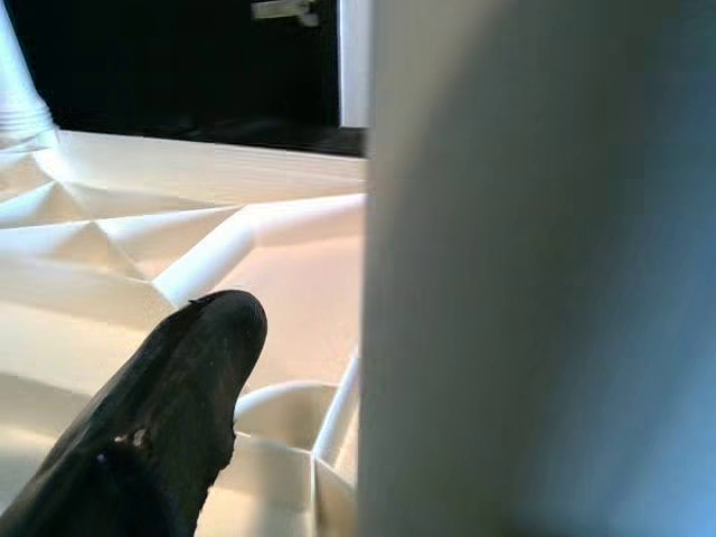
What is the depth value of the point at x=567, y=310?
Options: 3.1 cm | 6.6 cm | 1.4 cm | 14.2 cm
6.6 cm
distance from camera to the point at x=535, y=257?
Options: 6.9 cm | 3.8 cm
6.9 cm
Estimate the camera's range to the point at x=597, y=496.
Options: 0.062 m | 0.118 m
0.062 m
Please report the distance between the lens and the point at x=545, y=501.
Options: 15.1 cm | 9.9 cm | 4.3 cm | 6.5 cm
6.5 cm
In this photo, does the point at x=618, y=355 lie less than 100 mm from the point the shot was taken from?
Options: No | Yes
Yes
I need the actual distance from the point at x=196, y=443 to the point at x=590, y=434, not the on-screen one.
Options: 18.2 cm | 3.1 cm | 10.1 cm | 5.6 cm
5.6 cm
